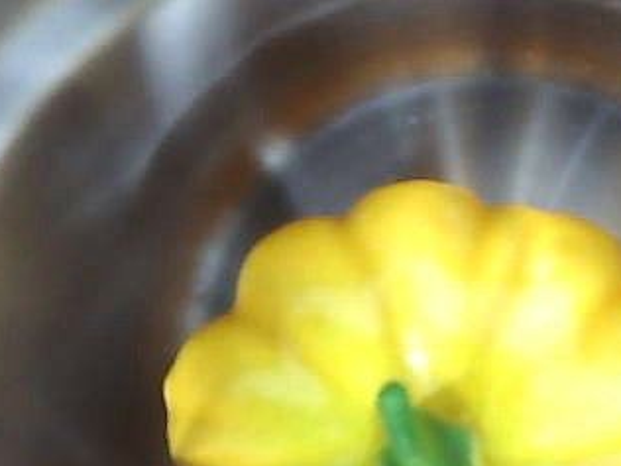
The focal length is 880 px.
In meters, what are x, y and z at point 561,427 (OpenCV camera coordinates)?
(0.027, 0.021, 0.094)

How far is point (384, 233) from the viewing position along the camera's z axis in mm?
105

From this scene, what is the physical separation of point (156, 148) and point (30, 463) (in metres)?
0.053

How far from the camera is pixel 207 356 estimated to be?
0.351 feet

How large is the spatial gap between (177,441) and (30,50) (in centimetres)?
6.5

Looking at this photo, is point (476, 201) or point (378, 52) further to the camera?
point (378, 52)

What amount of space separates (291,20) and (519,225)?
2.44 inches

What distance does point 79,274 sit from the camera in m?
0.149

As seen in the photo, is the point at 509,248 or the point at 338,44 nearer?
the point at 509,248

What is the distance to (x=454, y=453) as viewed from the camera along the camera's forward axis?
0.305 ft

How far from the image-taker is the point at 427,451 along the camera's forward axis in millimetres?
93

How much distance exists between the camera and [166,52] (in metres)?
0.145

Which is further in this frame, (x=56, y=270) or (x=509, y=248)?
(x=56, y=270)

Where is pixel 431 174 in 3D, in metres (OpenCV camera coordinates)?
(0.023, -0.011, 0.169)

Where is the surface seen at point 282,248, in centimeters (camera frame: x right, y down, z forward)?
(-0.3, 0.2, 11.0)

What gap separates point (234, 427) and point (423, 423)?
2.2 centimetres

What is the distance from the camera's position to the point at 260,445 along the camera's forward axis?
10.0cm

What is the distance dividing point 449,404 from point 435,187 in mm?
27

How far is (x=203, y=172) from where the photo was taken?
0.516 ft

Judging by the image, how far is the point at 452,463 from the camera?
0.303ft
